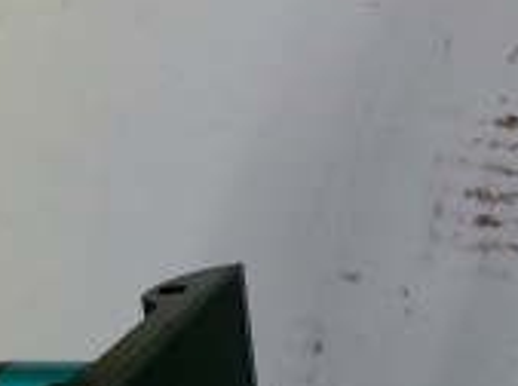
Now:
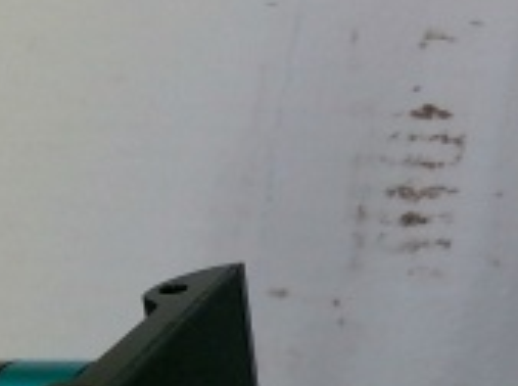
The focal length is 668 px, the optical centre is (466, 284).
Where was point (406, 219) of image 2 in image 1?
[480, 220]
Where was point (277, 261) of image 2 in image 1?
[353, 247]
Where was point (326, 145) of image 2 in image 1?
[411, 142]
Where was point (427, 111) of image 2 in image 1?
[510, 121]
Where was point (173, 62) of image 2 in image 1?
[273, 48]
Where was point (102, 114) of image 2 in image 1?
[200, 89]
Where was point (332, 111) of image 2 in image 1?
[420, 111]
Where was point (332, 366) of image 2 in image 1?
[395, 352]
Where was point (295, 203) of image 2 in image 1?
[376, 193]
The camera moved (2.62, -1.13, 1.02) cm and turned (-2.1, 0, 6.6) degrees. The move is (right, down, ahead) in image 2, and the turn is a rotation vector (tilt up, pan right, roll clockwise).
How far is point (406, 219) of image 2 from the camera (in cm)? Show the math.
In image 1: (480, 220)
Lens distortion: small
With the camera's turn undone = (480, 220) rotated by (2.1, 0, -6.6) degrees = (471, 194)
Parallax in x = 471 - 406 = 65 px
Pixels from centre = 471 - 466 = 5 px
Depth = (focal length × move right - pixels from centre × move ahead) / parallax = (668 × 2.62 - 5 × 1.02) / 65 = (1750.16 - 5.1) / 65 = 1745.06 / 65 = 26.8 cm
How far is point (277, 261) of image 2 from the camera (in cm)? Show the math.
In image 1: (353, 247)
Lens distortion: small
With the camera's turn undone = (353, 247) rotated by (2.1, 0, -6.6) degrees = (348, 236)
Parallax in x = 348 - 277 = 71 px
Pixels from centre = 348 - 466 = -118 px
Depth = (focal length × move right - pixels from centre × move ahead) / parallax = (668 × 2.62 - (-118) × 1.02) / 71 = (1750.16 - (-120.36)) / 71 = 1870.52 / 71 = 26.3 cm
